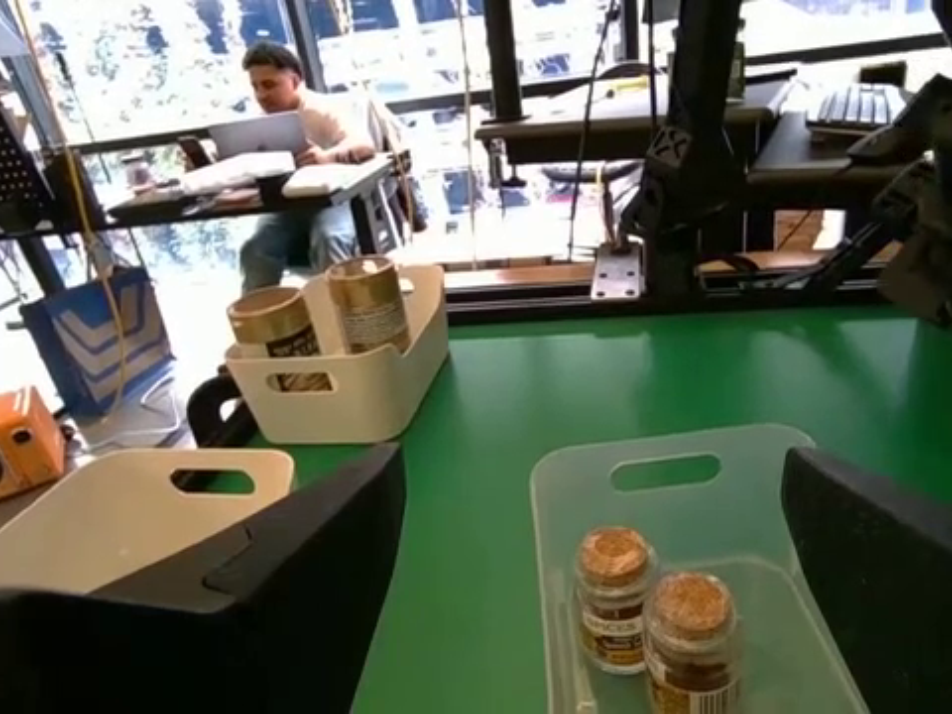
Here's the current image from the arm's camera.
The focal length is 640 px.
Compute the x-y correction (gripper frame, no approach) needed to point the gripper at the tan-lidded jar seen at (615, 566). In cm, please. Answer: right: 3.1; down: 12.0
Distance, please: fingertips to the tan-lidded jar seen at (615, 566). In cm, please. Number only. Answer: 18.2
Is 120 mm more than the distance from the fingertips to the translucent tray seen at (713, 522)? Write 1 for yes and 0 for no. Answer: 0
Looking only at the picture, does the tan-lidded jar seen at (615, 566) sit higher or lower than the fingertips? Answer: lower
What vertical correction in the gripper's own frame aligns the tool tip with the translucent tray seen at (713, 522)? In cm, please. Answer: down: 14.2
